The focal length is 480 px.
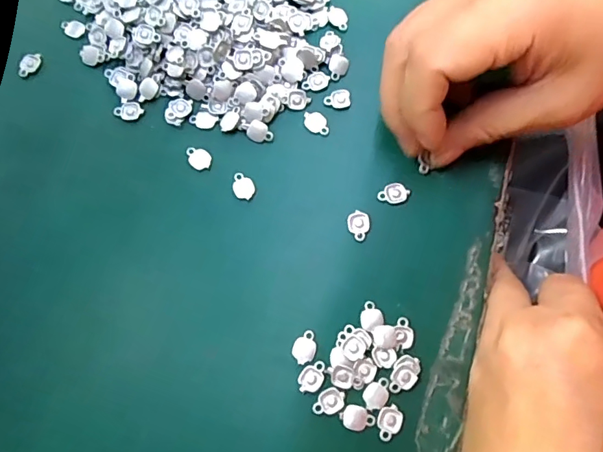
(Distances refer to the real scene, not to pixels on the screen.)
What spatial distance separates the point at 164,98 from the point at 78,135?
0.046m

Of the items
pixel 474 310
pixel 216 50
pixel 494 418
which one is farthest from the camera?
pixel 216 50

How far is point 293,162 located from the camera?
0.233 m

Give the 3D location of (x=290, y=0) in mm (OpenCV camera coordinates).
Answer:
(-6, -117, 251)

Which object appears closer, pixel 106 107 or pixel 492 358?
pixel 492 358

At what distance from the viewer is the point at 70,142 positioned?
0.239 meters

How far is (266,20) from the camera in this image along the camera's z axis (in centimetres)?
24.2

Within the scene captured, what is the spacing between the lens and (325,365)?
0.678ft

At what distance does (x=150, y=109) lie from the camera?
0.794ft

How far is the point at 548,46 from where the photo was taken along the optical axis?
0.565ft

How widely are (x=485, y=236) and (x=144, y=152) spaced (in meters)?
0.167

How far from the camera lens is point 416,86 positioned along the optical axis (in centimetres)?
18.2

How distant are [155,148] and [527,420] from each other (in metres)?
0.197

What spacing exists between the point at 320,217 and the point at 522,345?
0.099 metres

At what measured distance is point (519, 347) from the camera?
0.606 feet

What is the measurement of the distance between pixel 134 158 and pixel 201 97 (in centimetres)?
4.5

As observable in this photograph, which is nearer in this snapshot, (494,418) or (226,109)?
(494,418)

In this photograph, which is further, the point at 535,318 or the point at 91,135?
the point at 91,135

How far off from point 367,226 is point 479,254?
5.1cm

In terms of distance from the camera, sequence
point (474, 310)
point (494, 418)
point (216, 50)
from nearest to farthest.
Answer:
point (494, 418), point (474, 310), point (216, 50)

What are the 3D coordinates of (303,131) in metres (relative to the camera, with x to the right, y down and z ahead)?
(0.001, -0.047, 0.237)

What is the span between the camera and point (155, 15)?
24.1cm

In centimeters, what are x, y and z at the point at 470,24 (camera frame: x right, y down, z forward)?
(5.9, -7.1, 16.9)
